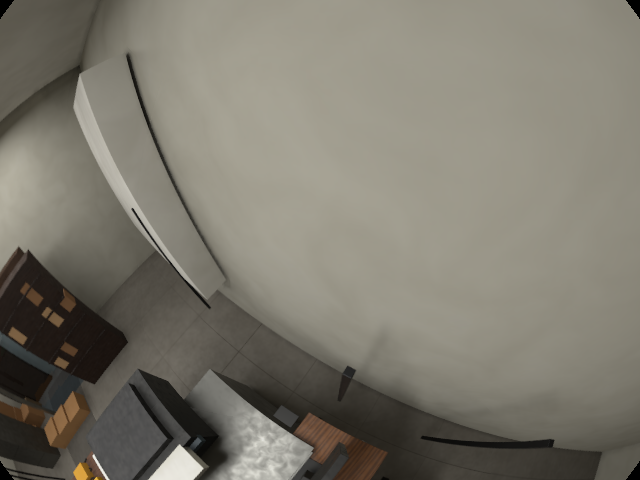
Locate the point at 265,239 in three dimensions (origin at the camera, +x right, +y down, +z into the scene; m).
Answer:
(-0.212, -0.002, 0.894)

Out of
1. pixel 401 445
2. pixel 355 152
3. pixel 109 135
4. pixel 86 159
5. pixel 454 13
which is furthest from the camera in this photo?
pixel 86 159

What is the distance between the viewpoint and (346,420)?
64.11 inches

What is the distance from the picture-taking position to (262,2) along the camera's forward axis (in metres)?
0.268

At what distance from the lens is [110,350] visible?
6.046ft

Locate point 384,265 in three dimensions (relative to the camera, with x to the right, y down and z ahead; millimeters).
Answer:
(170, 67, 598)

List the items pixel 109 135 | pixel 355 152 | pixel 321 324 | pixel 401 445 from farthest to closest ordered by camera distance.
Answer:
1. pixel 401 445
2. pixel 321 324
3. pixel 109 135
4. pixel 355 152

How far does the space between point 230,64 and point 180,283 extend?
300.0 centimetres

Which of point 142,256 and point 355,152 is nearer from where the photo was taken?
point 355,152

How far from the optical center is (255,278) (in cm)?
132.5

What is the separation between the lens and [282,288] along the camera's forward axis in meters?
1.166

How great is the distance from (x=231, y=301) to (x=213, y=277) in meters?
1.011

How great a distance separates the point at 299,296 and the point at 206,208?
631 mm

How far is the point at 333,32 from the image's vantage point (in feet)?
0.894

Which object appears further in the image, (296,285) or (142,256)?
(142,256)

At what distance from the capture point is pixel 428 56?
23.3 cm

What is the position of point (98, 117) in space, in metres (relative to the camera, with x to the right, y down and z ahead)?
(-0.954, -0.528, 0.583)

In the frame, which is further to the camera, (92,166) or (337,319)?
(92,166)

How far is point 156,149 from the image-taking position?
0.921 meters

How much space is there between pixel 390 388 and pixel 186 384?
6.528ft

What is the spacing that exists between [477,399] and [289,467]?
1.114 meters

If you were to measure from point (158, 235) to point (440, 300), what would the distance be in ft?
4.513

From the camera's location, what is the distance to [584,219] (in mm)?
209
